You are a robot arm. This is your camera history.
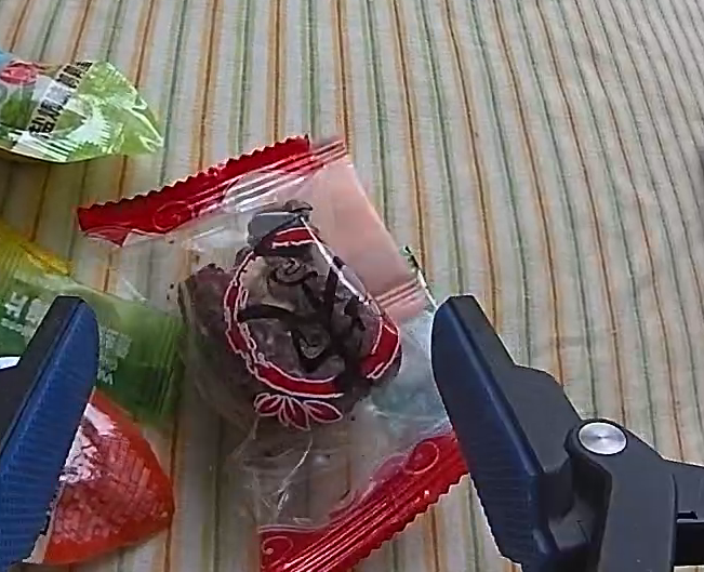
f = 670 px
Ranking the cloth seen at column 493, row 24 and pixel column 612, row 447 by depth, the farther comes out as the cloth seen at column 493, row 24.
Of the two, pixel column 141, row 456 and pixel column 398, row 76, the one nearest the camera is pixel column 141, row 456.
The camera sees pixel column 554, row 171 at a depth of 7.3 inches.
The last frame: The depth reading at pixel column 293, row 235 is 5.0 inches.
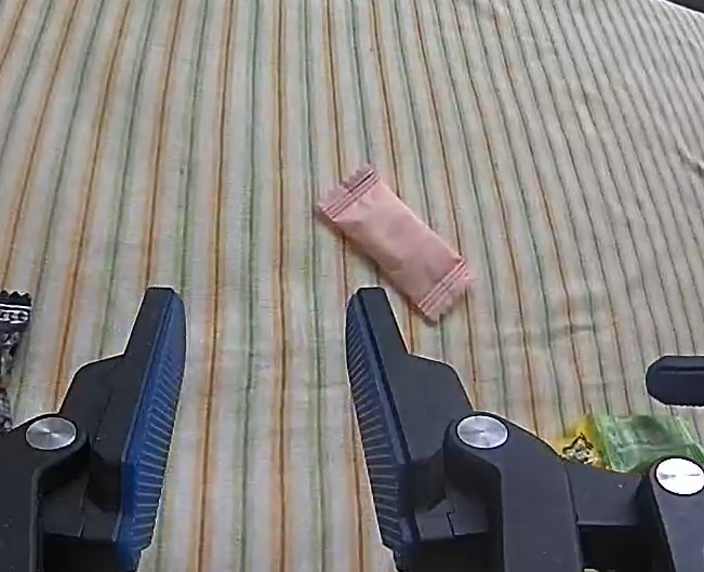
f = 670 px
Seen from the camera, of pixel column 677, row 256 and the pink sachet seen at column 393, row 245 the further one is pixel column 677, row 256.
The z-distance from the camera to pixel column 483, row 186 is 8.6 inches.
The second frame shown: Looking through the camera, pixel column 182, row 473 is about 5.9 inches away.
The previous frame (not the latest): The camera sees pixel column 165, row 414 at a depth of 5.2 inches.
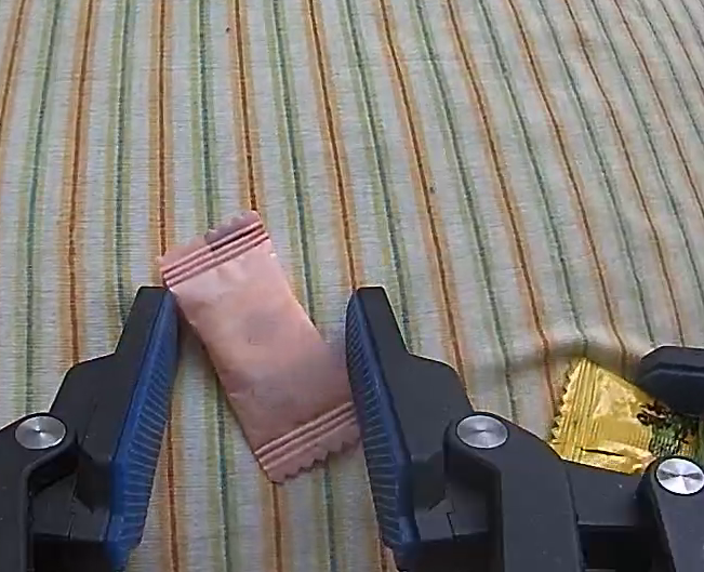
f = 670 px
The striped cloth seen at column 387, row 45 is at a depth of 6.1 inches.
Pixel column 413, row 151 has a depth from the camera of 5.7 inches.
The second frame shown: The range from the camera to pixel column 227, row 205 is 7.3 inches.
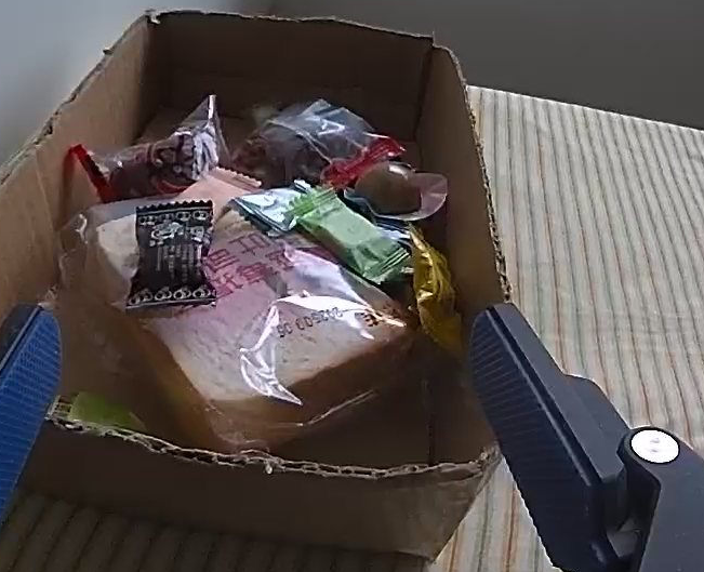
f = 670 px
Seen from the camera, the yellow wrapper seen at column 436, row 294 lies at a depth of 8.5 inches.
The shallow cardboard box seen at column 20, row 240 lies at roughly 8.6 inches from the camera.
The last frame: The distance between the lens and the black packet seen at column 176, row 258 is 8.1 inches.
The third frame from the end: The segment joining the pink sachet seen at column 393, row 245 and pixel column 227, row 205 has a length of 1.9 inches.
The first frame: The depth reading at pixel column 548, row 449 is 3.3 inches.
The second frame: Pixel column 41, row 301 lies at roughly 6.1 inches from the camera.
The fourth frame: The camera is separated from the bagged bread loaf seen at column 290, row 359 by 7.7 inches.
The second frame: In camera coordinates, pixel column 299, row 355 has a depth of 6.8 inches.
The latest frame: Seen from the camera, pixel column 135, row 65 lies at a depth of 12.4 inches.
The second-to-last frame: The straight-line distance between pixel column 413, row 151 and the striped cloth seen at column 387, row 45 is 1.2 inches.
